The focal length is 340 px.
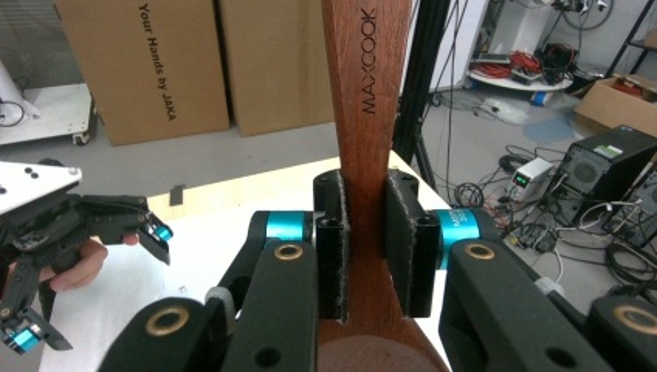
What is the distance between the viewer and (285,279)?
60 millimetres

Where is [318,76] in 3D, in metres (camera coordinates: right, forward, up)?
(-0.050, 1.877, 0.614)

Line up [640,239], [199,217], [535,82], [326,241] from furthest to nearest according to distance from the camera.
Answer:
[535,82] → [640,239] → [199,217] → [326,241]

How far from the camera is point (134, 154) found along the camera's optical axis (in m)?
1.722

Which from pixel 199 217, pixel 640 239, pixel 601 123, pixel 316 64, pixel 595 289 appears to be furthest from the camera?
pixel 601 123

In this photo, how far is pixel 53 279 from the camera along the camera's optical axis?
1.047 ft

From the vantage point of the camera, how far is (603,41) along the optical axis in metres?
2.445

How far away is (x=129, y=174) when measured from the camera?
1.597m

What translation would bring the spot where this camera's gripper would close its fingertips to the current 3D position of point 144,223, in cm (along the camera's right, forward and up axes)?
(-18.2, 20.5, -2.7)

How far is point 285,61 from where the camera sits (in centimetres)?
174.7

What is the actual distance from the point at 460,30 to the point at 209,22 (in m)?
1.588

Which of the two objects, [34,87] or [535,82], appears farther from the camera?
[535,82]

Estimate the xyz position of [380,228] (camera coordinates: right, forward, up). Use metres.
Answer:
(0.016, 0.099, -0.012)

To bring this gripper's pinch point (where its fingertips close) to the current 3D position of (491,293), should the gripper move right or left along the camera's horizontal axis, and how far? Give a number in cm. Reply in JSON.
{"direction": "right", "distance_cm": 1.9}

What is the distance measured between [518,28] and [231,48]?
80.50 inches

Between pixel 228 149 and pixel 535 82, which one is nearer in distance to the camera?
pixel 228 149

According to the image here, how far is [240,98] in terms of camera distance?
1.767 m

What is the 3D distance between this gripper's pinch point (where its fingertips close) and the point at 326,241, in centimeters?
3.7

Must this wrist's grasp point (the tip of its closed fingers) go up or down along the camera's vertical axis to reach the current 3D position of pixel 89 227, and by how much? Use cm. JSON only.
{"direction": "down", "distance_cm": 2.8}

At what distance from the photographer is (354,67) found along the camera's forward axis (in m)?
0.086

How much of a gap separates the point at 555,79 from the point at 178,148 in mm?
2616

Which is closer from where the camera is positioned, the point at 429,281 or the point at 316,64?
the point at 429,281

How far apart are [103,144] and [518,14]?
9.132 feet

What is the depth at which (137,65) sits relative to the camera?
1.569 metres

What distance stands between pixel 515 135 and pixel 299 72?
1367mm

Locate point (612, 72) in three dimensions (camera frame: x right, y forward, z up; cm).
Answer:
(202.1, 236.4, 81.2)

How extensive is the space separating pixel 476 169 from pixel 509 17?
139.0cm
